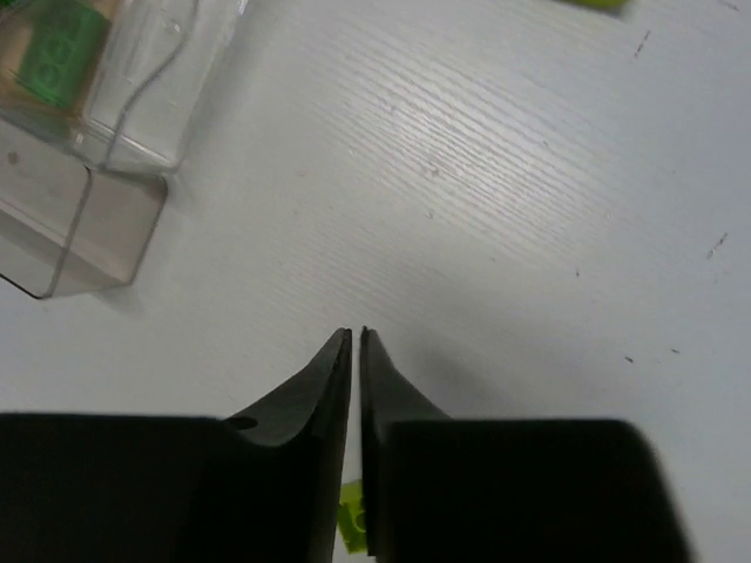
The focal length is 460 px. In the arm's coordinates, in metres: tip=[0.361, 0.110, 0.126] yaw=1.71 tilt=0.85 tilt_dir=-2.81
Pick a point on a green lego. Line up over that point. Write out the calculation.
Green lego: pixel (68, 29)
Going straight down, the gripper lands at: (404, 306)
Error right in the picture ≈ -0.203 m
Error up in the picture ≈ 0.161 m
Picture right, in the arm's axes = (cos(yaw), sin(yaw)) = (cos(1.71), sin(1.71)) = (-0.139, 0.990)
Picture up, in the arm's axes = (-sin(yaw), cos(yaw)) = (-0.990, -0.139)
Move = error right * picture right + error up * picture up = -0.203 * (-0.139, 0.990) + 0.161 * (-0.990, -0.139) = (-0.131, -0.223) m
Goal = tip + move = (0.361, 0.110) + (-0.131, -0.223) = (0.230, -0.113) m
Length of the move = sqrt((-0.131)^2 + (-0.223)^2) = 0.259 m
Lined up to begin with (within 0.02 m)? 0.259 >= 0.02, so no
